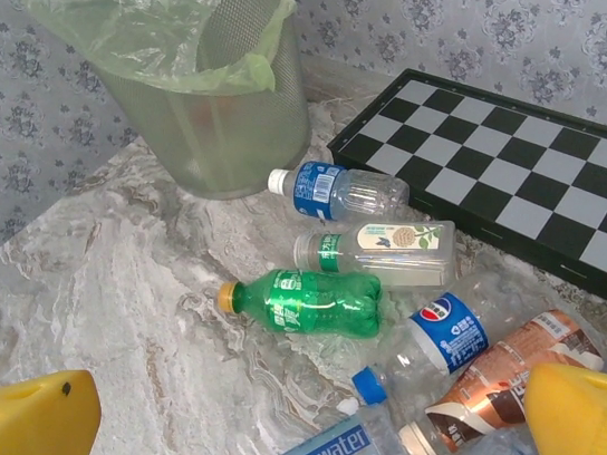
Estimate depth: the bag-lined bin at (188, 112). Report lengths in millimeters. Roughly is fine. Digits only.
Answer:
450
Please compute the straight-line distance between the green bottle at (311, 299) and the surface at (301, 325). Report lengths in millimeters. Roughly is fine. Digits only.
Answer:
26
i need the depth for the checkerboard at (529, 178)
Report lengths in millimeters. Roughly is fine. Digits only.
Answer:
449
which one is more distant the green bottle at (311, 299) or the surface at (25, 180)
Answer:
surface at (25, 180)
